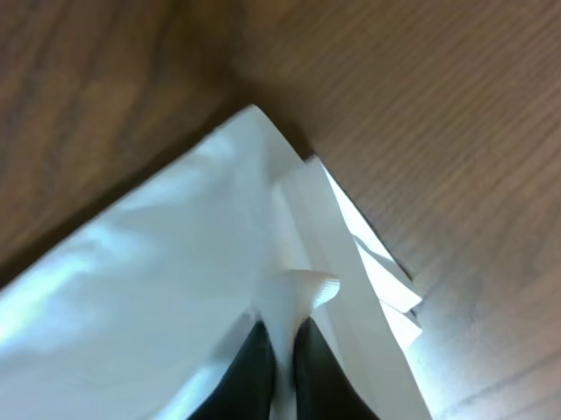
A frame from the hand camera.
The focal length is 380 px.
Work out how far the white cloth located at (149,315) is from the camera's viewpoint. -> 188 millimeters
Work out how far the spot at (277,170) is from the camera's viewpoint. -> 172 millimeters
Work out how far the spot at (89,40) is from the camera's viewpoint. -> 157 millimeters
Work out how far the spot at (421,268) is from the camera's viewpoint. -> 189 millimeters
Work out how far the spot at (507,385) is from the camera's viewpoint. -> 210 millimeters
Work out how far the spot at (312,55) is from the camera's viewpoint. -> 162 millimeters
